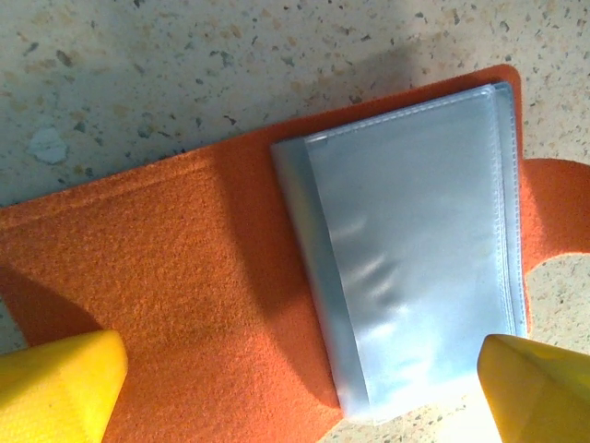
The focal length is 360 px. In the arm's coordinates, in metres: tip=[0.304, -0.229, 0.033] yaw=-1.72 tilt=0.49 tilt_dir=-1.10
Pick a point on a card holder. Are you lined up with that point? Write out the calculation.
Card holder: pixel (402, 196)
Where the gripper would land: (277, 324)
Error right in the image ≈ 0.029 m
Error up in the image ≈ 0.040 m
Image right, in the arm's axes = (cos(yaw), sin(yaw)) = (cos(-1.72), sin(-1.72)) = (-0.149, -0.989)
Image up, in the arm's axes = (-sin(yaw), cos(yaw)) = (0.989, -0.149)
Move = error right × image right + error up × image up = 0.029 × (-0.149, -0.989) + 0.040 × (0.989, -0.149) = (0.035, -0.035) m
Target = tip + move = (0.304, -0.229) + (0.035, -0.035) = (0.339, -0.264) m
Distance to move = √(0.035² + (-0.035)²) = 0.049 m
Lined up (within 0.02 m)? 0.049 ≥ 0.02, so no
